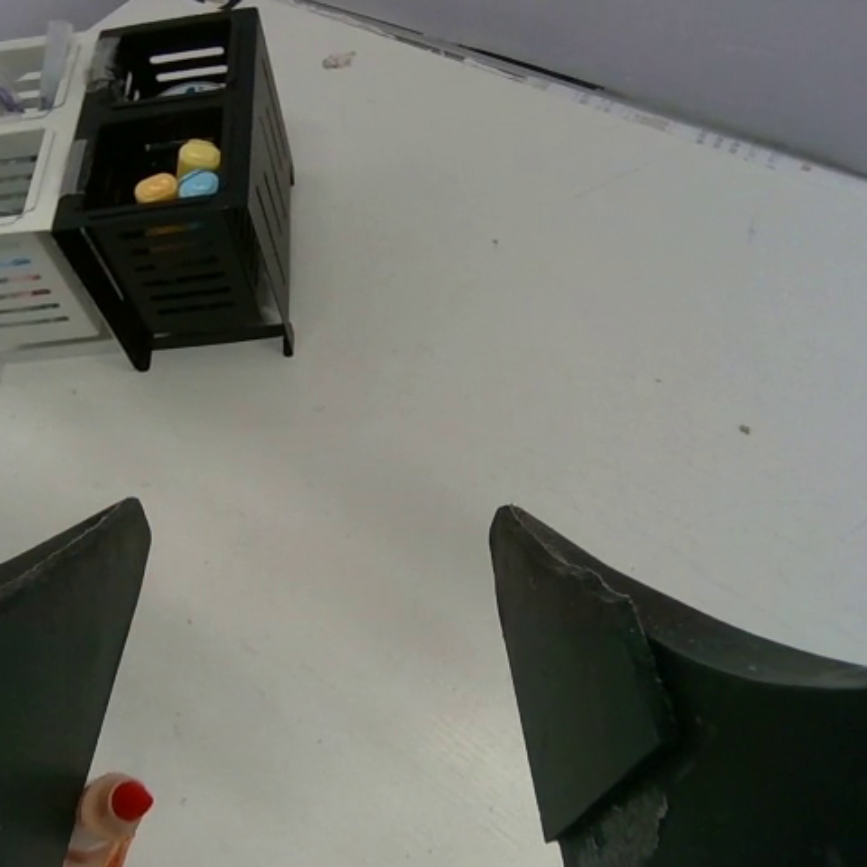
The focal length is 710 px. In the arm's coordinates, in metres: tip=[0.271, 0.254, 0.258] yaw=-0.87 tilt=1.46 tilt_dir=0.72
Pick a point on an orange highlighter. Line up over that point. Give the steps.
Orange highlighter: at (96, 839)
Going straight down, the gripper lands at: (392, 738)
Offset right in the image ≈ -0.045 m
Offset up in the image ≈ -0.058 m
Image right, in the arm's axes = (cos(yaw), sin(yaw)) = (cos(-0.87), sin(-0.87)) = (0.645, -0.764)
Image up, in the arm's axes = (-sin(yaw), cos(yaw)) = (0.764, 0.645)
Move = offset right * image right + offset up * image up = -0.045 * (0.645, -0.764) + (-0.058) * (0.764, 0.645) = (-0.073, -0.003) m
Goal = tip + move = (0.271, 0.254) + (-0.073, -0.003) = (0.198, 0.251) m
Length of the move = sqrt((-0.073)^2 + (-0.003)^2) = 0.073 m
Lined up to begin with (within 0.02 m)? 0.073 >= 0.02, so no
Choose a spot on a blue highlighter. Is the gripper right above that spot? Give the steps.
Blue highlighter: at (199, 181)
Going straight down, the gripper lands at: (392, 738)
Offset right in the image ≈ -0.087 m
Offset up in the image ≈ 0.253 m
Image right, in the arm's axes = (cos(yaw), sin(yaw)) = (cos(-0.87), sin(-0.87)) = (0.645, -0.764)
Image up, in the arm's axes = (-sin(yaw), cos(yaw)) = (0.764, 0.645)
Move = offset right * image right + offset up * image up = -0.087 * (0.645, -0.764) + 0.253 * (0.764, 0.645) = (0.137, 0.230) m
Goal = tip + move = (0.271, 0.254) + (0.137, 0.230) = (0.408, 0.484) m
Length of the move = sqrt(0.137^2 + 0.230^2) = 0.268 m
Lined up (within 0.02 m)? 0.268 >= 0.02, so no
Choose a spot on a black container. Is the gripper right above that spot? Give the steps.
Black container: at (188, 271)
Going straight down, the gripper lands at: (392, 738)
Offset right in the image ≈ -0.108 m
Offset up in the image ≈ 0.243 m
Image right, in the arm's axes = (cos(yaw), sin(yaw)) = (cos(-0.87), sin(-0.87)) = (0.645, -0.764)
Image up, in the arm's axes = (-sin(yaw), cos(yaw)) = (0.764, 0.645)
Move = offset right * image right + offset up * image up = -0.108 * (0.645, -0.764) + 0.243 * (0.764, 0.645) = (0.116, 0.239) m
Goal = tip + move = (0.271, 0.254) + (0.116, 0.239) = (0.387, 0.493) m
Length of the move = sqrt(0.116^2 + 0.239^2) = 0.266 m
Lined up (within 0.02 m)? 0.266 >= 0.02, so no
